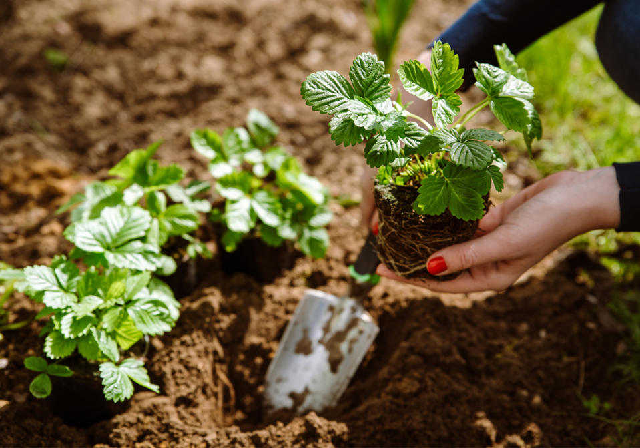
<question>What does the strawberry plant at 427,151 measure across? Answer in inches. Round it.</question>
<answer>about 6 in</answer>
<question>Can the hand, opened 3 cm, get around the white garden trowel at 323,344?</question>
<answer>no</answer>
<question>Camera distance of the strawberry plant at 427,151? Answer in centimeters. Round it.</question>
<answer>about 41 cm</answer>
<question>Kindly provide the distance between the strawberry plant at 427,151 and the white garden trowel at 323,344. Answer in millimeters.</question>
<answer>about 252 mm</answer>
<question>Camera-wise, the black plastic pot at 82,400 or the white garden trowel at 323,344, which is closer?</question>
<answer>the black plastic pot</answer>
